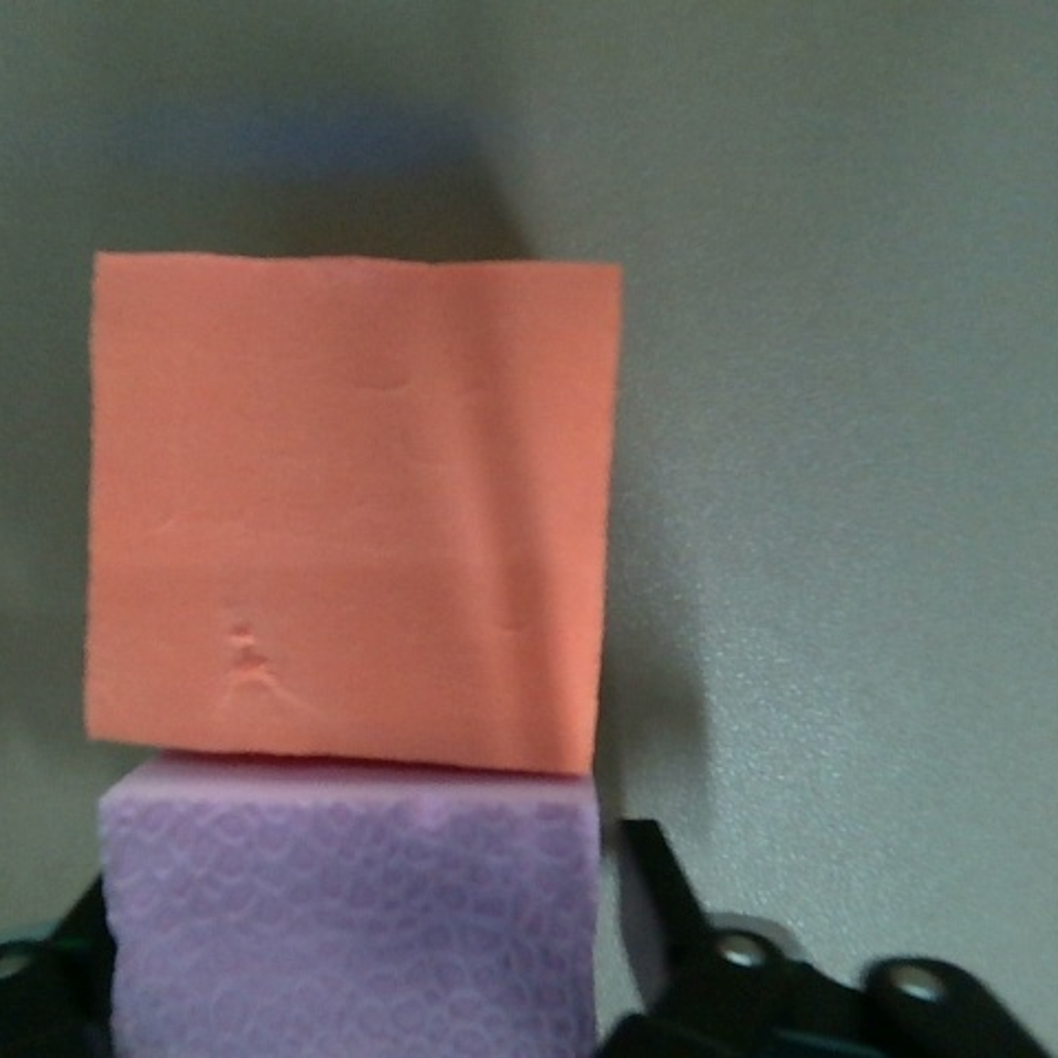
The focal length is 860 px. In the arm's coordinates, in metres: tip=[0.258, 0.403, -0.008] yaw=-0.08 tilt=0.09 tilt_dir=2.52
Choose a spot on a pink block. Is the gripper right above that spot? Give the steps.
Pink block: pixel (353, 904)
Going straight down, the gripper lands at: (400, 842)
Error right in the image ~ 0.002 m
Error up in the image ~ 0.019 m (as if seen from straight overhead; perspective puts the point's pixel below the landing spot)
Image right, in the arm's axes = (cos(yaw), sin(yaw)) = (cos(-0.08), sin(-0.08)) = (0.997, -0.080)
Image up, in the arm's axes = (-sin(yaw), cos(yaw)) = (0.080, 0.997)
Move = error right * image right + error up * image up = 0.002 * (0.997, -0.080) + 0.019 * (0.080, 0.997) = (0.004, 0.019) m
New position = tip + move = (0.258, 0.403) + (0.004, 0.019) = (0.262, 0.422) m
Length of the move = sqrt(0.004**2 + 0.019**2) = 0.019 m
Lined up (within 0.02 m)? 0.019 < 0.02, so yes
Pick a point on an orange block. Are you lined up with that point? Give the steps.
Orange block: pixel (353, 508)
Going straight down, the gripper lands at: (400, 842)
Error right in the image ~ 0.004 m
Error up in the image ~ 0.067 m
Image right, in the arm's axes = (cos(yaw), sin(yaw)) = (cos(-0.08), sin(-0.08)) = (0.997, -0.080)
Image up, in the arm's axes = (-sin(yaw), cos(yaw)) = (0.080, 0.997)
Move = error right * image right + error up * image up = 0.004 * (0.997, -0.080) + 0.067 * (0.080, 0.997) = (0.009, 0.066) m
New position = tip + move = (0.258, 0.403) + (0.009, 0.066) = (0.267, 0.469) m
Length of the move = sqrt(0.009**2 + 0.066**2) = 0.067 m
Lined up (within 0.02 m)? 0.067 >= 0.02, so no
